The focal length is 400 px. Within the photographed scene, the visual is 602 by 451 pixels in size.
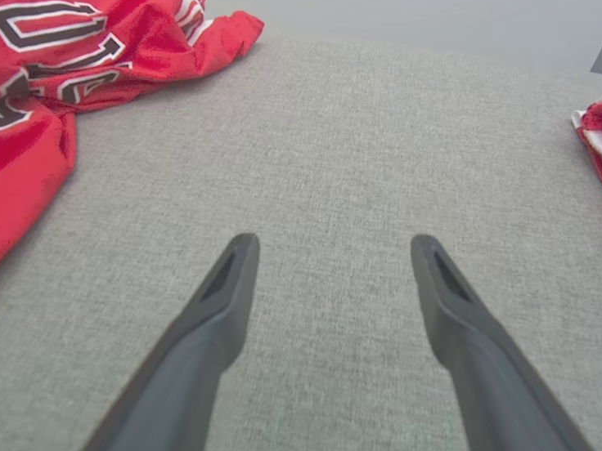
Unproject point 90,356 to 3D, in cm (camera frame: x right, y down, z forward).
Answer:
(-7.6, 4.8, 15.4)

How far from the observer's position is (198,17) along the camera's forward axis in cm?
30.9

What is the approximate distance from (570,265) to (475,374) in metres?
0.140

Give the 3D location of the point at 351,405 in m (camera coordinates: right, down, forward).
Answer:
(0.018, 0.063, 0.138)

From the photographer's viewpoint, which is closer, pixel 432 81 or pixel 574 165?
pixel 574 165

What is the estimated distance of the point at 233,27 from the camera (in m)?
0.314

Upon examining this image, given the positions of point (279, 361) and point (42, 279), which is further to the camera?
point (42, 279)

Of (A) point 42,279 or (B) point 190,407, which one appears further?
(A) point 42,279

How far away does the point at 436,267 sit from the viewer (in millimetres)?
87

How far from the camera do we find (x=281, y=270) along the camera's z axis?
174 millimetres

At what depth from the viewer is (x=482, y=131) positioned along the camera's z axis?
0.800 ft

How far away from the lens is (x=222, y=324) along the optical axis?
0.081 meters

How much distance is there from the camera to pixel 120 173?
0.222 meters

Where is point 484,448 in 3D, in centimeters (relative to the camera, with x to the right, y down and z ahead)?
(2.9, 3.5, 5.9)

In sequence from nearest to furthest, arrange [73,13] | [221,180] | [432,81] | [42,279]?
[42,279] < [221,180] < [73,13] < [432,81]

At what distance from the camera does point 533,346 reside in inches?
5.75

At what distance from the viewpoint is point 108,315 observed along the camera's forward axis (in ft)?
0.540

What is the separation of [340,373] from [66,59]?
238 millimetres

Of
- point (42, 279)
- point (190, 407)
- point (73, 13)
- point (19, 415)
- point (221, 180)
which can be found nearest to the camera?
point (190, 407)

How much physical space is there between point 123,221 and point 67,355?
0.066 m

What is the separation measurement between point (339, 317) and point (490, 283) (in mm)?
67

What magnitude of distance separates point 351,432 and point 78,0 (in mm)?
283

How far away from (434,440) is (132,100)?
26.5 centimetres
